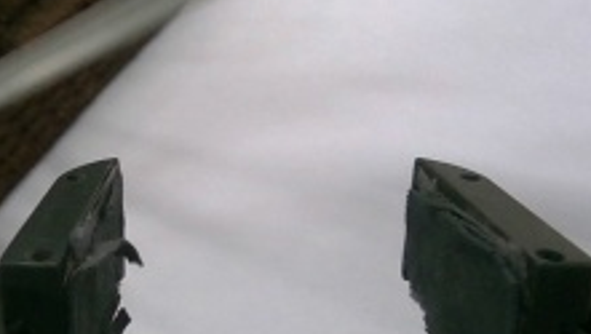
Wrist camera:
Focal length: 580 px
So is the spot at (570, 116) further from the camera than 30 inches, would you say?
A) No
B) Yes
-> A) No
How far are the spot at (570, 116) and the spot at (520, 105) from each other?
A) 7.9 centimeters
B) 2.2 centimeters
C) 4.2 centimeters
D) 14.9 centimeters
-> B) 2.2 centimeters
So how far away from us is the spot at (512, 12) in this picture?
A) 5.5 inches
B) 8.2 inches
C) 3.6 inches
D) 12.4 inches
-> D) 12.4 inches
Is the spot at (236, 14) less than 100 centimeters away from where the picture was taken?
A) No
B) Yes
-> B) Yes
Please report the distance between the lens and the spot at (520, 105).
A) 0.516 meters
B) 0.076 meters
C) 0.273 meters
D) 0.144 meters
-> C) 0.273 meters
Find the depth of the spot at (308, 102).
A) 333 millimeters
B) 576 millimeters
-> A) 333 millimeters
